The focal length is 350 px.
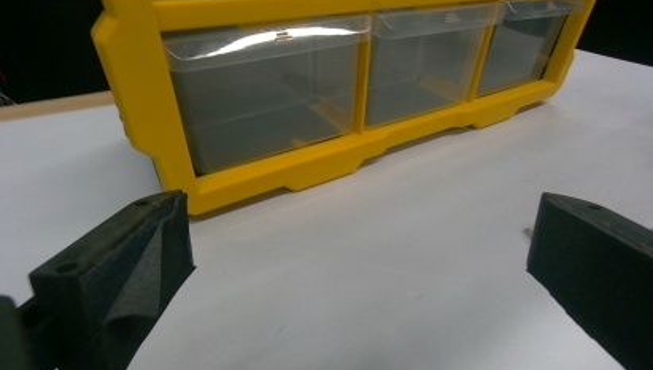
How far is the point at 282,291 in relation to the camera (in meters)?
0.173

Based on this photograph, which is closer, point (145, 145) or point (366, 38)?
point (145, 145)

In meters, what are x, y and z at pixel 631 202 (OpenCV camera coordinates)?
(0.212, 0.012, 0.239)

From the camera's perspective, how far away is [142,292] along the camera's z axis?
0.070 metres

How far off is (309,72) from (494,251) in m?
0.151

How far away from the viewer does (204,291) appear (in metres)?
0.171

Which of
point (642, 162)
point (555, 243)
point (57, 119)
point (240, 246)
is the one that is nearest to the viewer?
point (555, 243)

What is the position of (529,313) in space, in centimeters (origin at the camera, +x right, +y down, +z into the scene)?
(9.8, 6.2, 16.5)

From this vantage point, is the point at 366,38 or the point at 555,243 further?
the point at 366,38

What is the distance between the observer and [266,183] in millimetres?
220

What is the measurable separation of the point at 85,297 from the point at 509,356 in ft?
0.524

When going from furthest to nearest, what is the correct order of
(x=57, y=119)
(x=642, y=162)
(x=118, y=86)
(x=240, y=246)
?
(x=57, y=119) → (x=642, y=162) → (x=240, y=246) → (x=118, y=86)

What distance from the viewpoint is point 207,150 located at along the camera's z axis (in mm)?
198

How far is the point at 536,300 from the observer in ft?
0.562

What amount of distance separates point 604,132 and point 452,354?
0.300 m

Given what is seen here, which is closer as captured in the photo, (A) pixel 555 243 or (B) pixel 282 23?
(A) pixel 555 243

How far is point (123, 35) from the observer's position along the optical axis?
0.460ft

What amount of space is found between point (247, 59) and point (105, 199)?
0.463ft

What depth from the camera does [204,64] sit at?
163 millimetres

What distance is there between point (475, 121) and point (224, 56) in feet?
0.774

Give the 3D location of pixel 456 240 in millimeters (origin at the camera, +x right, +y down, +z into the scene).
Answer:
(77, 33, 205)

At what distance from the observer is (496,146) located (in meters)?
0.298

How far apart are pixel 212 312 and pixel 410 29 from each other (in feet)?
0.653
